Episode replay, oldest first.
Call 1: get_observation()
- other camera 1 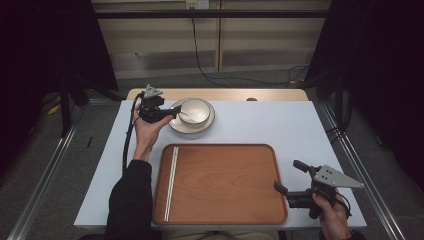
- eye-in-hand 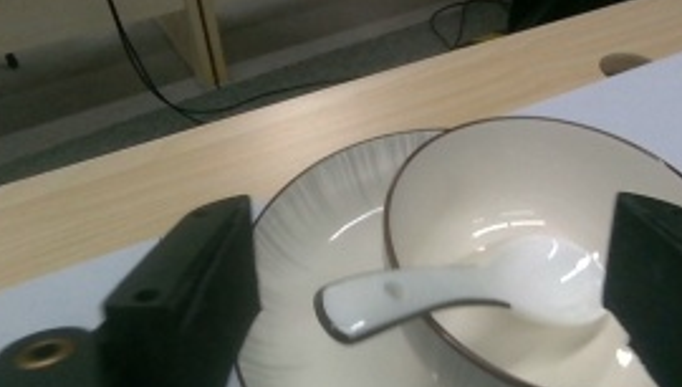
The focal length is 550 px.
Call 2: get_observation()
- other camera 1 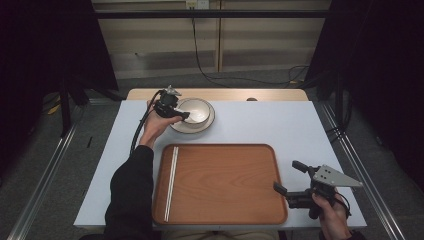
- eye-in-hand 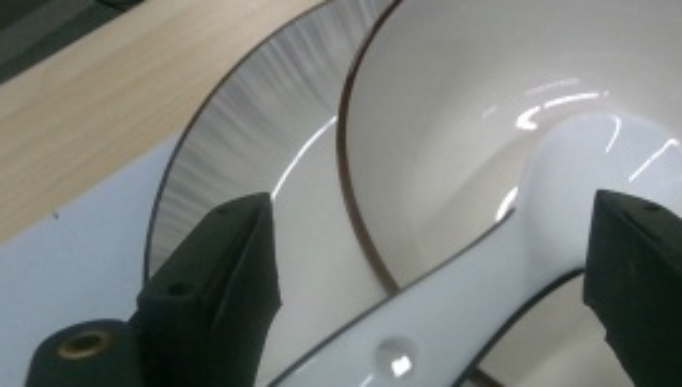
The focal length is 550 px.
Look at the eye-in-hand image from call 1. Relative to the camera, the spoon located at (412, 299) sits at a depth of 14.2 cm.
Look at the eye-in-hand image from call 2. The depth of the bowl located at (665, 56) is 12.8 cm.
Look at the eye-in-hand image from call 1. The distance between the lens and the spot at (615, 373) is 20.4 cm.
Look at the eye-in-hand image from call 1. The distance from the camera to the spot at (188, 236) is 8.4 cm.
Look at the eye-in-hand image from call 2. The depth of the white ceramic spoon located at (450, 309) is 7.9 cm.
